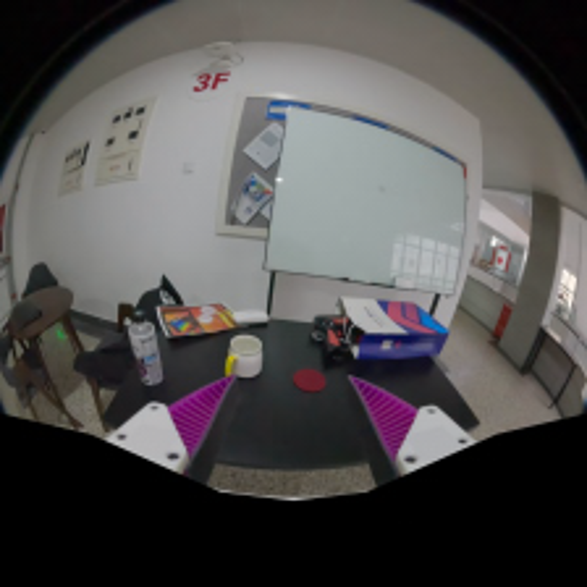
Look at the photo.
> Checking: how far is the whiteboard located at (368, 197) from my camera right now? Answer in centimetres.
That's 105 centimeters.
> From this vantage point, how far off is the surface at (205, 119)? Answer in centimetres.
It's 114 centimeters away.
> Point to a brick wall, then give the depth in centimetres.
The camera can't see the brick wall from here.
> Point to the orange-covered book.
(195, 321)
